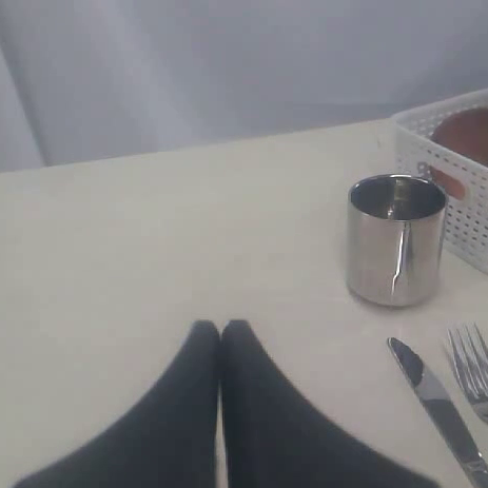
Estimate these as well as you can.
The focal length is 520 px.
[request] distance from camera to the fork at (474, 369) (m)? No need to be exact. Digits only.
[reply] 0.32
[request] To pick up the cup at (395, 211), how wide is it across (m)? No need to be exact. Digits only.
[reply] 0.06
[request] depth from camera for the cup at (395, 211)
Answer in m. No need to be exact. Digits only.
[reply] 0.38
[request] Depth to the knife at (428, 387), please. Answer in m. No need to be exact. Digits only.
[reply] 0.31
